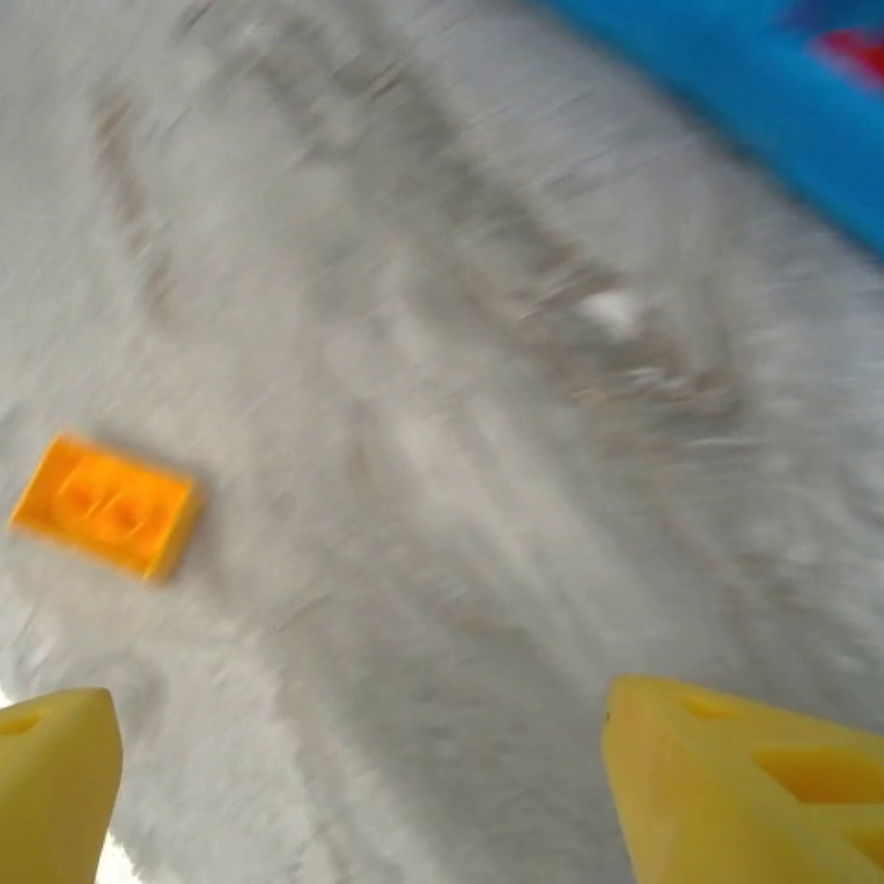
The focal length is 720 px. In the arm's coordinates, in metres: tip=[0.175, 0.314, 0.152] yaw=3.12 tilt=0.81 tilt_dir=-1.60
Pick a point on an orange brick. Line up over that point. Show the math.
Orange brick: pixel (115, 507)
Going straight down, the gripper lands at: (358, 716)
Offset right in the image ≈ -0.073 m
Offset up in the image ≈ 0.060 m
Image right, in the arm's axes = (cos(yaw), sin(yaw)) = (cos(3.12), sin(3.12)) = (-1.000, 0.022)
Image up, in the arm's axes = (-sin(yaw), cos(yaw)) = (-0.022, -1.000)
Move = offset right × image right + offset up × image up = -0.073 × (-1.000, 0.022) + 0.060 × (-0.022, -1.000) = (0.072, -0.062) m
Target = tip + move = (0.175, 0.314) + (0.072, -0.062) = (0.247, 0.252) m
Length of the move = √(0.072² + (-0.062)²) = 0.095 m
Lined up before moving (within 0.02 m)? 0.095 ≥ 0.02, so no
